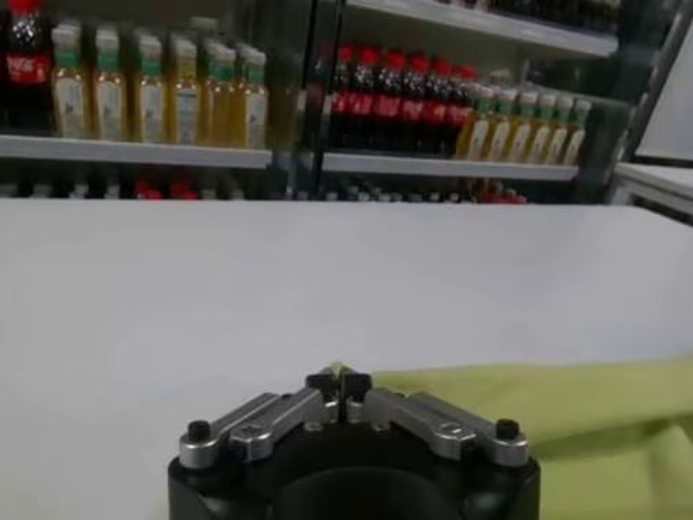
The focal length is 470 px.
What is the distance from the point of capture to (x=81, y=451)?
209 mm

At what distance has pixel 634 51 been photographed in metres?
1.35

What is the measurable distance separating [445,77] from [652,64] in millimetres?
592

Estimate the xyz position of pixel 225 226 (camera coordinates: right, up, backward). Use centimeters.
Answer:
(-12.4, 3.4, -46.5)

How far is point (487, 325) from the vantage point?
1.293ft

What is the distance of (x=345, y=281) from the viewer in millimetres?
412

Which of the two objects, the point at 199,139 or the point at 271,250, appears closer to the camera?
the point at 271,250

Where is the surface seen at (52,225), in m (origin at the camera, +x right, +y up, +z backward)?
(-0.264, 0.031, -0.397)

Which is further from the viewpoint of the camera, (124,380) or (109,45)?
(109,45)

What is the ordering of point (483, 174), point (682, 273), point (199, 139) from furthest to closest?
point (483, 174), point (199, 139), point (682, 273)

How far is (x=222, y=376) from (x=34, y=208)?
0.29 meters

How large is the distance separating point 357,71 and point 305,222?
2.306ft

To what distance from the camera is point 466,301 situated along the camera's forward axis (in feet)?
1.39

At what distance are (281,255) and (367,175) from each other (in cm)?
103.4

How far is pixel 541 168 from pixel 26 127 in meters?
1.30

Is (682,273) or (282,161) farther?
(282,161)

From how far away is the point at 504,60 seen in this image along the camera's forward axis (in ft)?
5.35

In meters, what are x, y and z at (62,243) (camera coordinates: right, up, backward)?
(-0.238, 0.014, -0.372)

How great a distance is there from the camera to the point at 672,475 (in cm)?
26.1

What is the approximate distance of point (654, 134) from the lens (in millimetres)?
2685

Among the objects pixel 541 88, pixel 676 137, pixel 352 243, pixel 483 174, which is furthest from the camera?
pixel 676 137

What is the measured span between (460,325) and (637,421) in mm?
134

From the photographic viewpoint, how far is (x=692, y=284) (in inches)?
22.69
